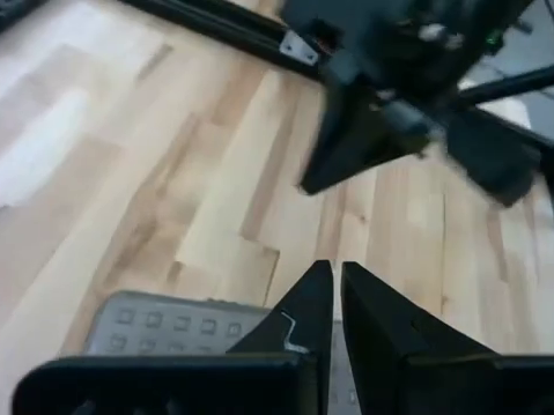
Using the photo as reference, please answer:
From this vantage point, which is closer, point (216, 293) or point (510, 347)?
point (216, 293)

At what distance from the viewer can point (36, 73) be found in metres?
0.410

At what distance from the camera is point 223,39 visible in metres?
0.520

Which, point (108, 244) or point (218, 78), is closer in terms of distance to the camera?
point (108, 244)

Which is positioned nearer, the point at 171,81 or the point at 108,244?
the point at 108,244

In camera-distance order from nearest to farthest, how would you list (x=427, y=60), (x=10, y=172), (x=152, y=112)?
(x=427, y=60) → (x=10, y=172) → (x=152, y=112)

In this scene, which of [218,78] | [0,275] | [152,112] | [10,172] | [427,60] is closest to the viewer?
[427,60]

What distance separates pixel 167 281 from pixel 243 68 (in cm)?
30.9

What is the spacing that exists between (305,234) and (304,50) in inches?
11.04

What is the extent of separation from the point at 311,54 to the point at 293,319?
506mm

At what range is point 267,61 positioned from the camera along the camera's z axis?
1.718 ft

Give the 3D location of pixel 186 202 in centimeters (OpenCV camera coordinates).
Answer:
(-8.6, -0.4, 36.7)

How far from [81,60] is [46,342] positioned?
0.313m

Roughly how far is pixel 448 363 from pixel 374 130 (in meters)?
0.186

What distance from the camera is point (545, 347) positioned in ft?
1.234

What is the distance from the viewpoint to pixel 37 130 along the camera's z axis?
37.1cm

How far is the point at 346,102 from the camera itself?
8.78 inches

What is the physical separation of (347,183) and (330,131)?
8.27 inches

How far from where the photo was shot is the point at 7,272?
29.3 centimetres

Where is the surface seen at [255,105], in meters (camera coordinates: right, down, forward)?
(-0.027, -0.126, 0.469)

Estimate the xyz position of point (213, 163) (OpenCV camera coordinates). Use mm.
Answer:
(-67, -46, 402)

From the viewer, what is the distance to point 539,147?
21.77 inches

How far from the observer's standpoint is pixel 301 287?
0.086m
